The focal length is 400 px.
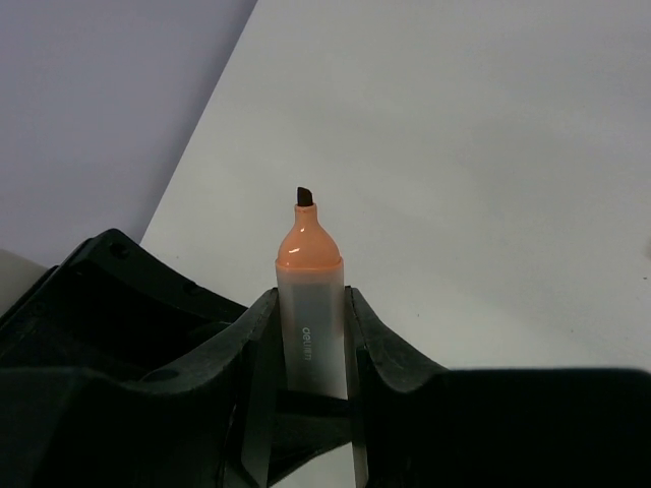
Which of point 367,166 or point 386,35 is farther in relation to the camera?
point 386,35

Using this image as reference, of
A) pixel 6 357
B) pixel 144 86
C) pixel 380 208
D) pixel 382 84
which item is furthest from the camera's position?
pixel 144 86

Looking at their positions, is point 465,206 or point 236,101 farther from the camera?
point 236,101

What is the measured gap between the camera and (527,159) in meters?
0.274

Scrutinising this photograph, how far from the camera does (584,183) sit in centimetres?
24.9

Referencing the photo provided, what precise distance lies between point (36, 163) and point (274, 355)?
1.648ft

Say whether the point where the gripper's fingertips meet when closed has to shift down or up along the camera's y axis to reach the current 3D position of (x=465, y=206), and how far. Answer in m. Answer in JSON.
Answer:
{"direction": "up", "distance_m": 0.048}

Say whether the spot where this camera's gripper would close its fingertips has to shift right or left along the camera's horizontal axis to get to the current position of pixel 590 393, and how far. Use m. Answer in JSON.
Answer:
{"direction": "right", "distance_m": 0.027}

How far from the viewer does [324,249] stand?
136 mm

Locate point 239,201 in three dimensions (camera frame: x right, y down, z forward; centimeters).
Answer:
(-10.0, -5.2, 45.9)

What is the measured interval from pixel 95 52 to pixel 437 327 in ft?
1.594

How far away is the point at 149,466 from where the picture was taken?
0.047 m

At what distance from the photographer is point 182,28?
20.27 inches

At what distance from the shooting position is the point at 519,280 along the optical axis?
0.258m

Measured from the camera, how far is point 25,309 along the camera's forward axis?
130mm

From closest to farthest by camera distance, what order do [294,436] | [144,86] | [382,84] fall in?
[294,436] < [382,84] < [144,86]

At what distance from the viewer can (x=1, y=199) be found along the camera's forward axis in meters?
0.465

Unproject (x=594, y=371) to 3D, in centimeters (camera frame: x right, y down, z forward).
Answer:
(2.3, 1.1, 3.5)

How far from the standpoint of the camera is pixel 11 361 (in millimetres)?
110

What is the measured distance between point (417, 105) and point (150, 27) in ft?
1.193

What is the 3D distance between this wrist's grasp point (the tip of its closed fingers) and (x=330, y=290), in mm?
12

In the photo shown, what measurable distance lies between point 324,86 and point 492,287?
10.66 inches

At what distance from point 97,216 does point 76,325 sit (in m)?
0.474

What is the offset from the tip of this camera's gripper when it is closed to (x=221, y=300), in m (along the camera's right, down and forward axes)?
(-0.042, 0.004, 0.028)

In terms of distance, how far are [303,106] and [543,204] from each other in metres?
0.269

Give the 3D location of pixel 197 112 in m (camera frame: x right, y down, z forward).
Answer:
(-0.186, -0.193, 0.573)

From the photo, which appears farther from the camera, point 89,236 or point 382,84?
point 89,236
